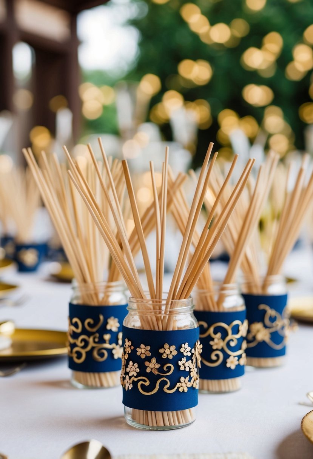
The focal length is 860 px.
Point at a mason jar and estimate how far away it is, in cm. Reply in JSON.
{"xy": [160, 364], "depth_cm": 71.9}
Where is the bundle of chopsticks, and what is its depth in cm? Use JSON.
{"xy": [157, 222], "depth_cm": 71.7}
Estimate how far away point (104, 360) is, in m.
0.834
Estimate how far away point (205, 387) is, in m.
0.820
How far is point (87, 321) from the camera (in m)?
0.839
